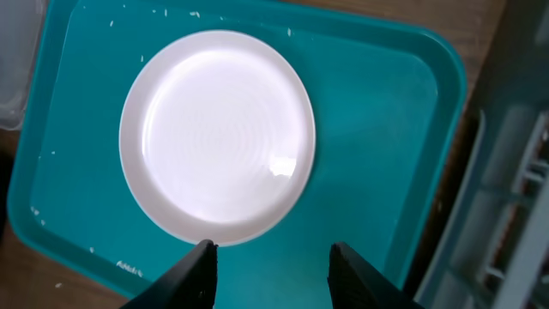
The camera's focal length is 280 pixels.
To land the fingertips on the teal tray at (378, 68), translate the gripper 85 millimeters to the right, 41 millimeters up and 162 millimeters forward.
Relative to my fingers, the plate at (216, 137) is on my left.
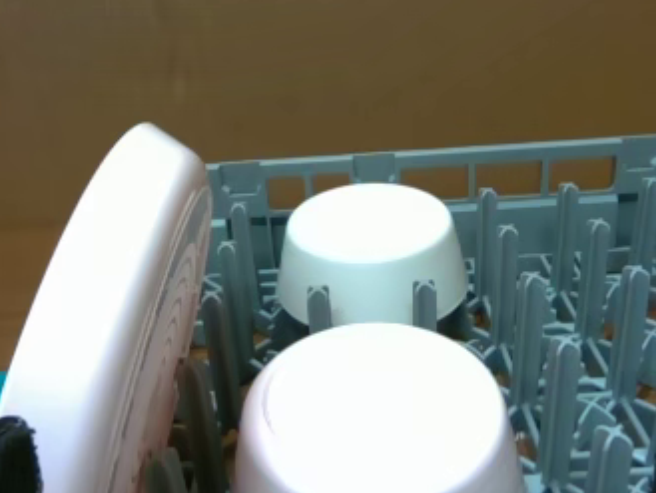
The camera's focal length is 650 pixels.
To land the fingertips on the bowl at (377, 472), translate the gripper 11 millimeters to the right, 91 millimeters down and 85 millimeters forward.
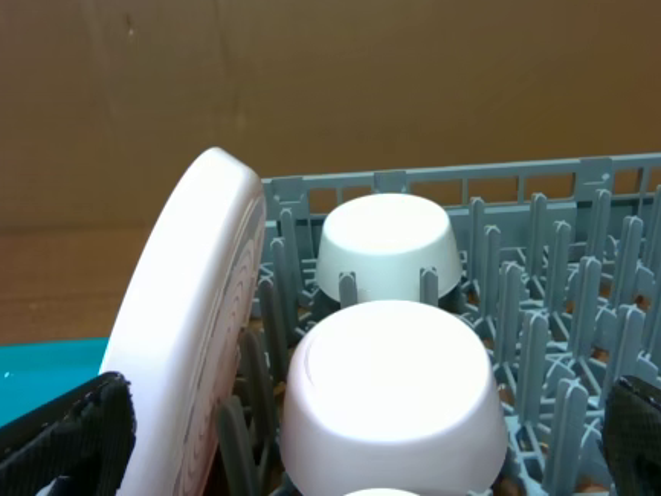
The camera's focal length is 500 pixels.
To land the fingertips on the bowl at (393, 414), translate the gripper 11 millimeters to the right, 91 millimeters down and 85 millimeters forward.
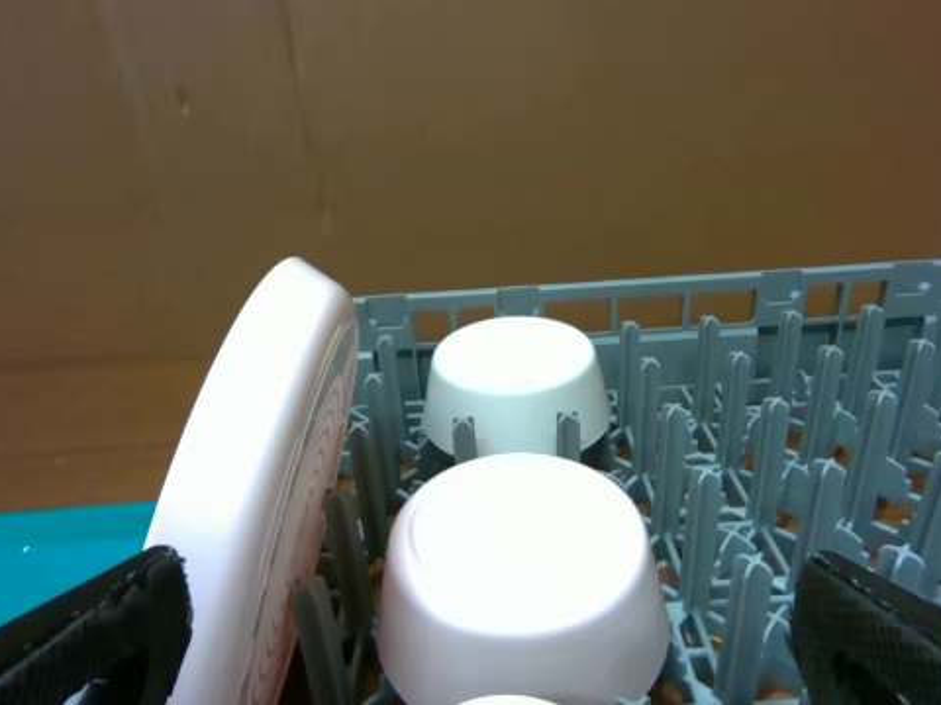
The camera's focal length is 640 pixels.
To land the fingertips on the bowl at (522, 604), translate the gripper 11 millimeters to the right, 91 millimeters down and 83 millimeters forward.
